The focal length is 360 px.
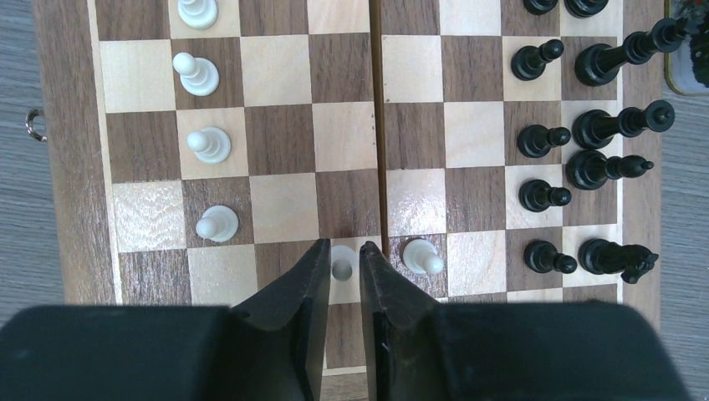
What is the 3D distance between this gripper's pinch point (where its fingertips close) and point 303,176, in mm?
38

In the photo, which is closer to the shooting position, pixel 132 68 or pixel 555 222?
pixel 132 68

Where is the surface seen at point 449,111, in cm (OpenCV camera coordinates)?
(4.6, -4.4, 16.8)

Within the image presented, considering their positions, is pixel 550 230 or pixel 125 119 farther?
pixel 550 230

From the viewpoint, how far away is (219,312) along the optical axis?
0.116 ft

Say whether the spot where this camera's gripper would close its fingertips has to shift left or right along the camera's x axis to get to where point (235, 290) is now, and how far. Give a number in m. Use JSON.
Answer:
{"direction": "left", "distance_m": 0.049}

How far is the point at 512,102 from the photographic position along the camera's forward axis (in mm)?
171

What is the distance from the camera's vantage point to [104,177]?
0.157m

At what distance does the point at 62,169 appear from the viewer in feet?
0.508

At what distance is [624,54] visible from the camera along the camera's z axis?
15.0 centimetres

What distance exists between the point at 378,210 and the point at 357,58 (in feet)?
0.226

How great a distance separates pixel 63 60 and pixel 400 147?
151 millimetres

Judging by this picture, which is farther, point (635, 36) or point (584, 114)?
point (584, 114)

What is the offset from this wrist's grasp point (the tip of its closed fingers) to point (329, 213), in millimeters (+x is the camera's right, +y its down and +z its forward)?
(-6, -14, 16)

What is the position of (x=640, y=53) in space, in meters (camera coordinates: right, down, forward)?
(0.119, -0.062, 0.146)

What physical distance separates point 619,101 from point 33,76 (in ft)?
0.947

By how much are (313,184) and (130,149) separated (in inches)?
3.19

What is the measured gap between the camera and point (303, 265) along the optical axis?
0.111 metres

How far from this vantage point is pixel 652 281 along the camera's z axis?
0.602 feet

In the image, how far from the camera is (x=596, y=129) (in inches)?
6.47

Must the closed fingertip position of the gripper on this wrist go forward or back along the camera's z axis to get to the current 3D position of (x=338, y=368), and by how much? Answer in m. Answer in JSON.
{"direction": "forward", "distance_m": 0.020}

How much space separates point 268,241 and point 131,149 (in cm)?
7.2

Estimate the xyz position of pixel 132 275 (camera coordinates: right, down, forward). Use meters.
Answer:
(-0.097, 0.031, 0.160)

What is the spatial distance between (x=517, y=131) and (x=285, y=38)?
0.116 meters

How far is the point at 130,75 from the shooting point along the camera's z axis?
0.155 m
